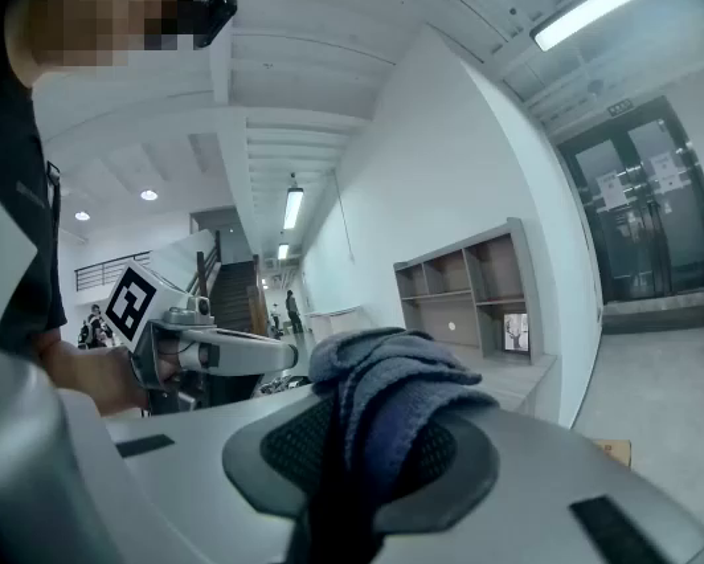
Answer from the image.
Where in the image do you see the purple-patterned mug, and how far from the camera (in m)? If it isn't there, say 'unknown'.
unknown
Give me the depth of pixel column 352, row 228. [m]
Measured from the camera, pixel column 352, row 228 is 2.31 metres away.
